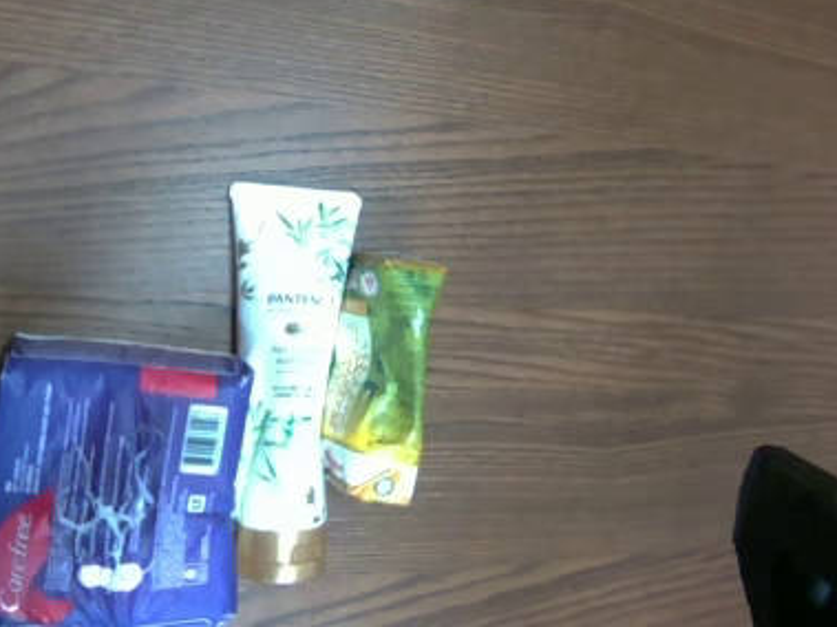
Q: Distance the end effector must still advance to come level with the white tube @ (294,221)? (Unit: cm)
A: 30.2
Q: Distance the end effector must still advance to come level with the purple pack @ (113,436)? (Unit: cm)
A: 18.8
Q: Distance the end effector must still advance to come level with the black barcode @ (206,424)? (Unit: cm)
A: 20.3
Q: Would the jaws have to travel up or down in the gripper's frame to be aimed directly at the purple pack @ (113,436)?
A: down
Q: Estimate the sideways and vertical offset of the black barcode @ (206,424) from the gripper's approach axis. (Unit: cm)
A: 7.0 to the left; 16.6 down
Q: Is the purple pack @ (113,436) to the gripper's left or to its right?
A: left
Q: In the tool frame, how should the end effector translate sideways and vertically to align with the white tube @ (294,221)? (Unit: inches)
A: 1.3 to the left; 4.1 down
